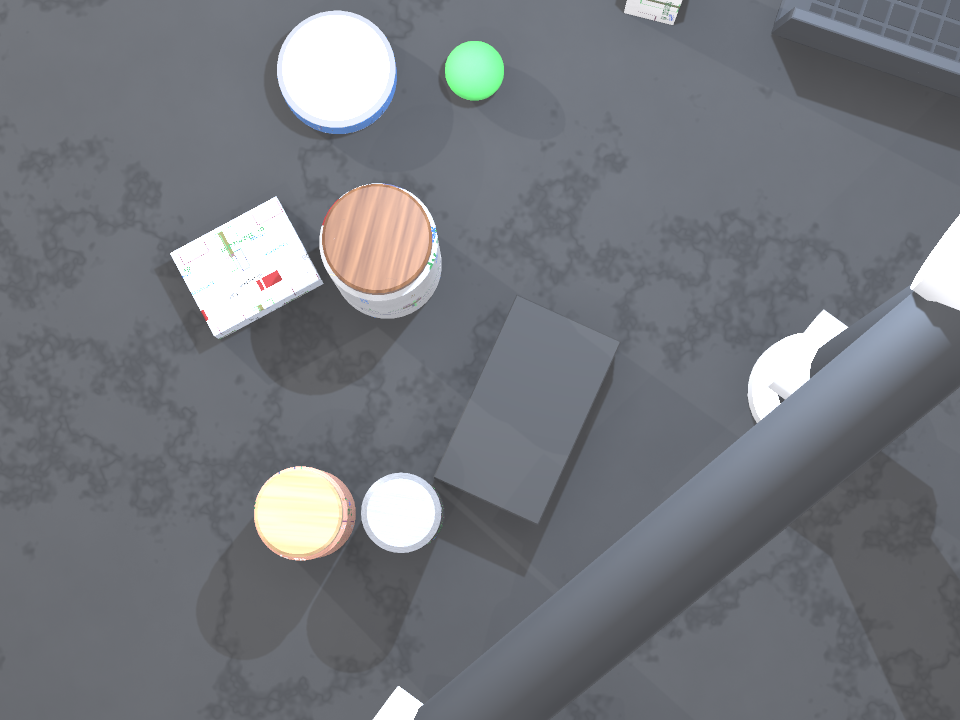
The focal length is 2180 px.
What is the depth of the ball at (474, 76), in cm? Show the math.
Physical size ~ 4.2 cm
Opposite edges: (474, 41), (474, 100)
Apparent size = 100 - 41 = 59 px
Distance = focal length * physical size / apparent size = 2180 * 4.2 / 59 = 155.2 cm
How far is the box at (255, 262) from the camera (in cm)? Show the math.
Physical size ~ 8.5 cm
Opposite edges: (194, 296), (299, 239)
Apparent size = sqrt((299 - 194)**2 + (296 - 239)**2) = 119 px
Distance = focal length * physical size / apparent size = 2180 * 8.5 / 119 = 155.7 cm
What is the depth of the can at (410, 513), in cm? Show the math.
Physical size ~ 5.5 cm
Opposite edges: (361, 513), (444, 513)
Apparent size = 444 - 361 = 83 px
Distance = focal length * physical size / apparent size = 2180 * 5.5 / 83 = 144.5 cm
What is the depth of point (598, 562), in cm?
109.9
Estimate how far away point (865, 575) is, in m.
1.563
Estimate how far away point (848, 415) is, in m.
1.025
